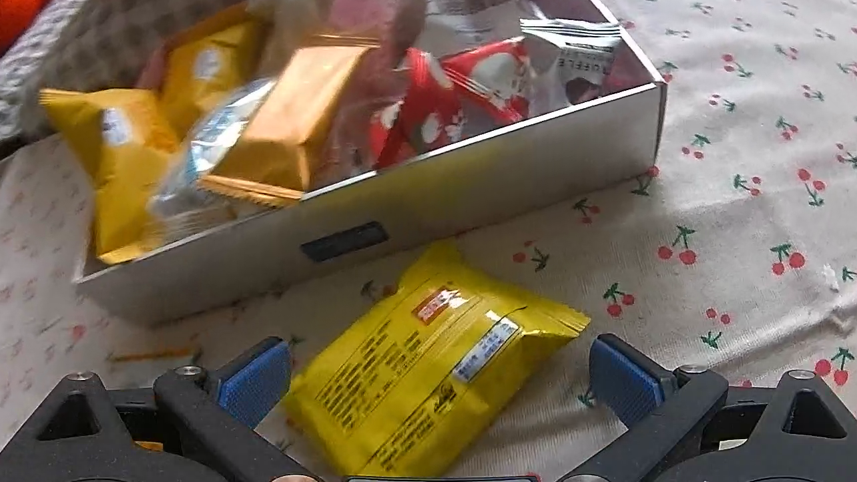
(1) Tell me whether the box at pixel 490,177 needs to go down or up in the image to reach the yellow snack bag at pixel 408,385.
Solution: down
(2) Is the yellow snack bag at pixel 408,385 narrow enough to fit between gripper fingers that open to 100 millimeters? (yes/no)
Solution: yes
